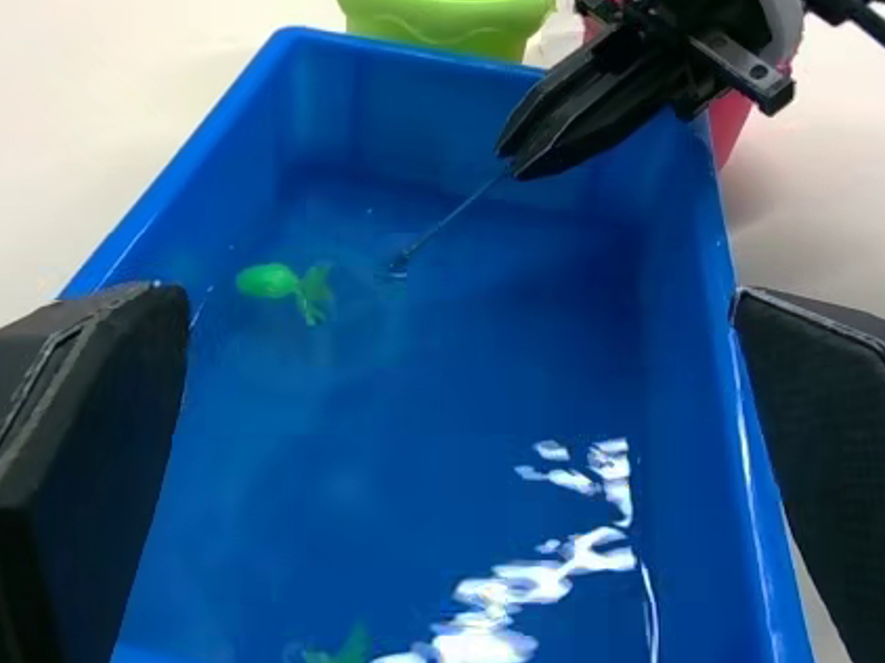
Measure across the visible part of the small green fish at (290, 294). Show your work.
Real size ≈ 3.3 cm
Opposite edges: (246, 294), (332, 294)
Size in pixels = 332 − 246 = 86 px
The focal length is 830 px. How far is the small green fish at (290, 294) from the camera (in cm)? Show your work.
Depth = focal length × real size / size in pixels = 830 × 3.3 / 86 = 31.8 cm
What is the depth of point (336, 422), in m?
0.277
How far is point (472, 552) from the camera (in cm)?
24.4
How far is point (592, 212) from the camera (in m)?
0.371
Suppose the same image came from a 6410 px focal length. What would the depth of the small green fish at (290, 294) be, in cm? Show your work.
Depth = focal length × real size / size in pixels = 6410 × 3.3 / 86 = 246.0 cm
